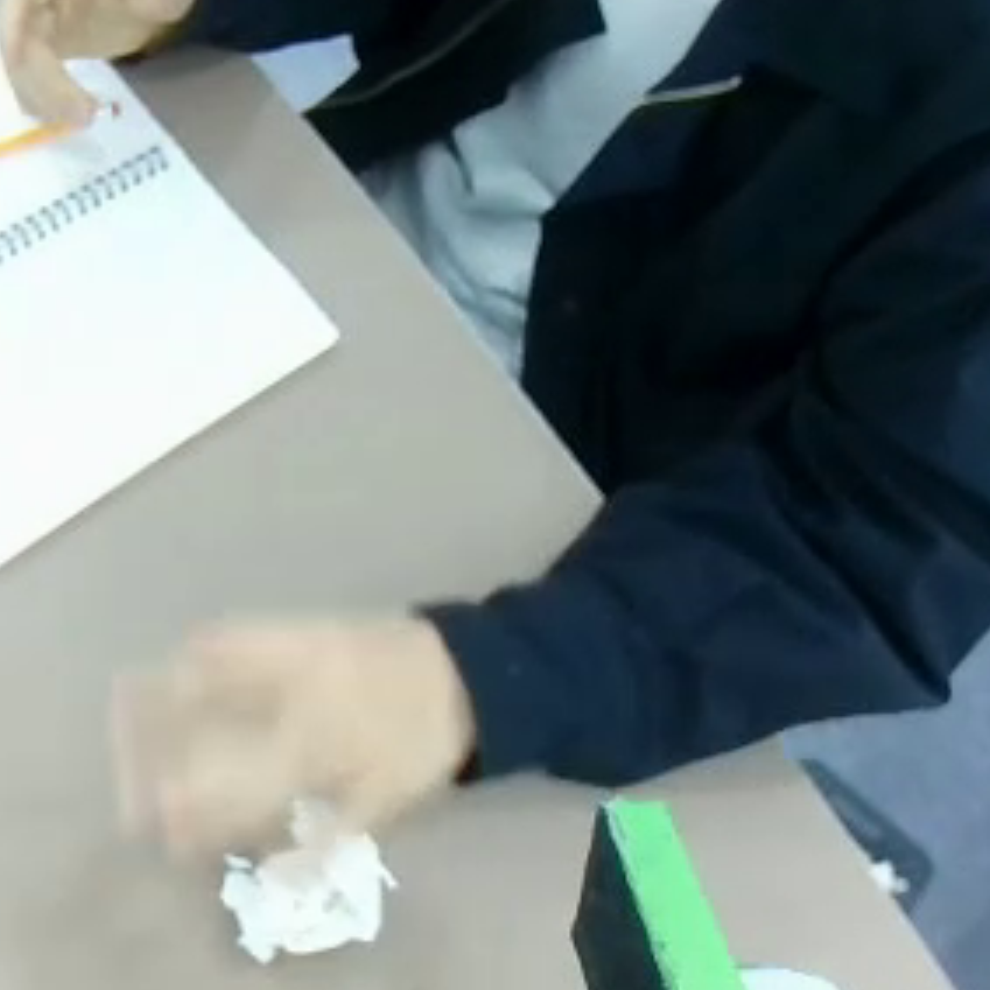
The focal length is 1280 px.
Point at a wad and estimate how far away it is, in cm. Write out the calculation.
Pixel: (309, 897)
Opposite edges: (221, 897), (382, 863)
Apparent size = √((382 − 221)² + (897 − 863)²) = 165 px
Physical size ≈ 6.9 cm
Depth = focal length × physical size ÷ apparent size = 1280 × 6.9 ÷ 165 = 53.5 cm
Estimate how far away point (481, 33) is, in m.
0.69
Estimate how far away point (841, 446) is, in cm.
53.0
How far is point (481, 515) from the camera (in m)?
0.59
